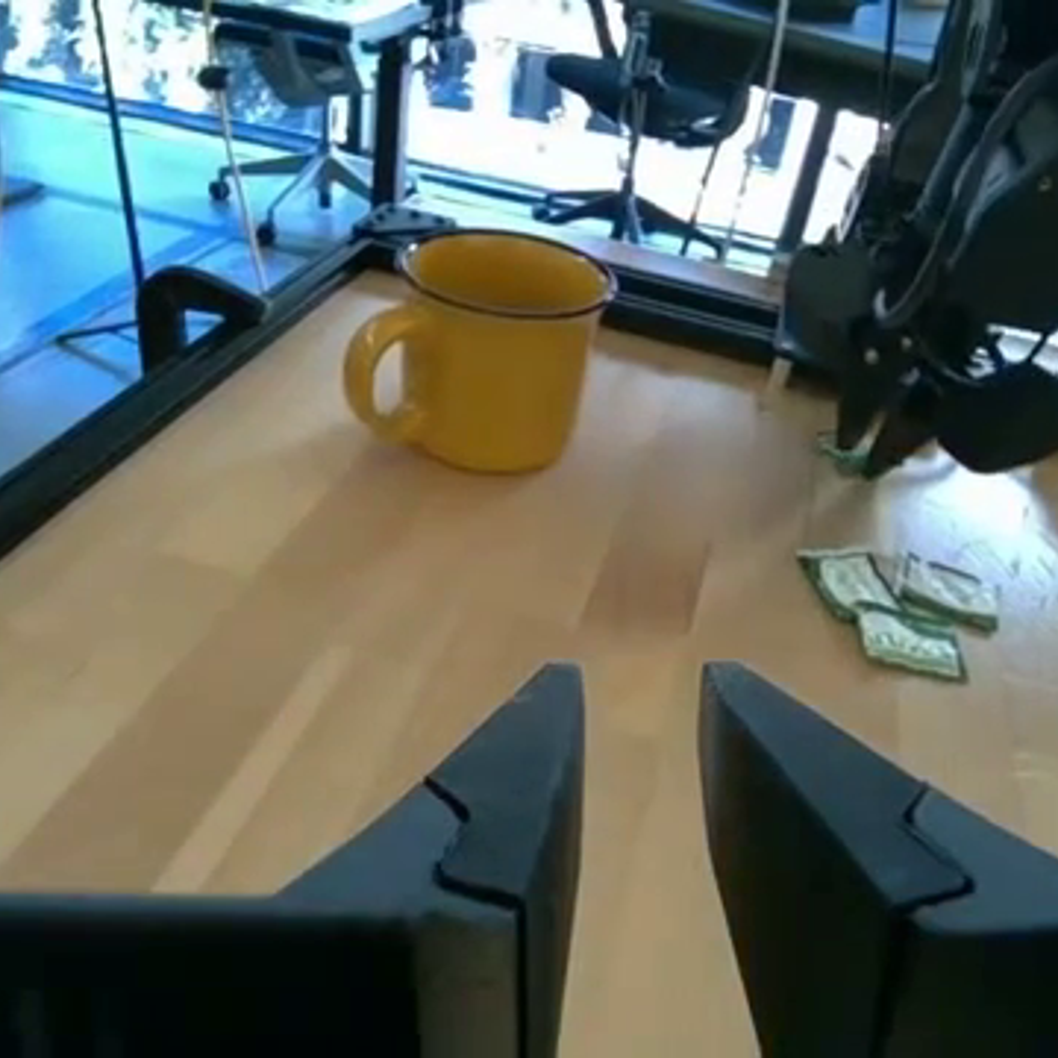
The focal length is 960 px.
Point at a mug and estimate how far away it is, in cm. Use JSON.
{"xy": [492, 327], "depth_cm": 45.2}
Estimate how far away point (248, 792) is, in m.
0.33
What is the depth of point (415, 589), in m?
0.43
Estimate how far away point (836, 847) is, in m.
0.07
